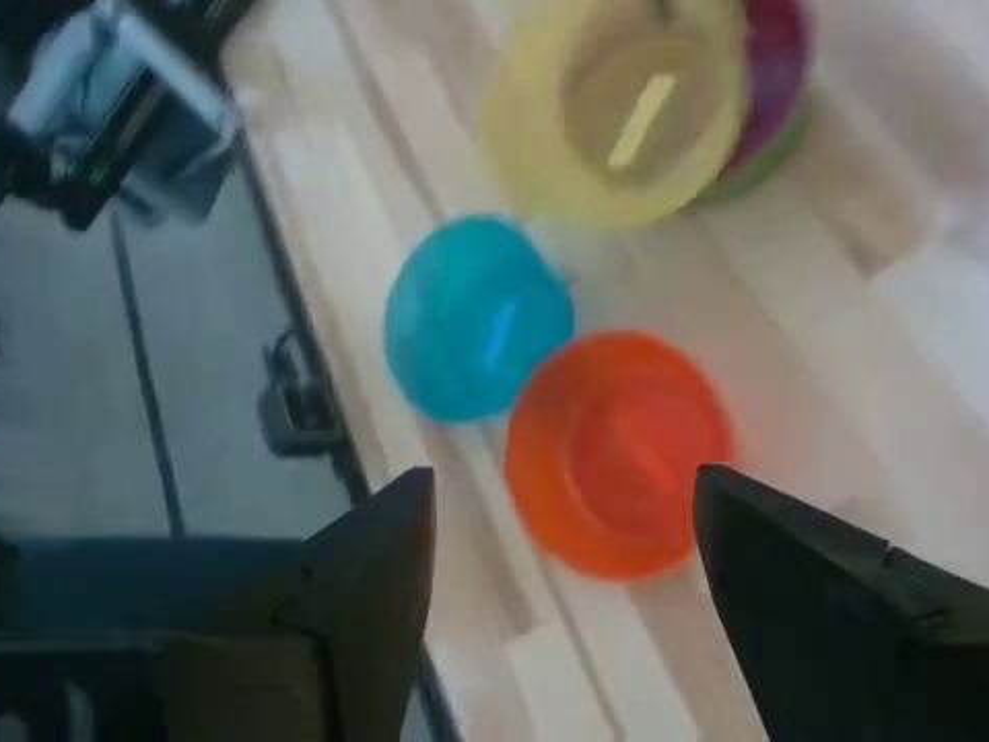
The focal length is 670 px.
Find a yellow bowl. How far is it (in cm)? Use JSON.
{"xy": [615, 104], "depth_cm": 31.8}
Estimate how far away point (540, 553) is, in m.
0.377
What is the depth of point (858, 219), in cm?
30.8
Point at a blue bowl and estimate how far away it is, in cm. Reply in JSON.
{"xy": [479, 318], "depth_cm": 42.3}
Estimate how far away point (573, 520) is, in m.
0.355
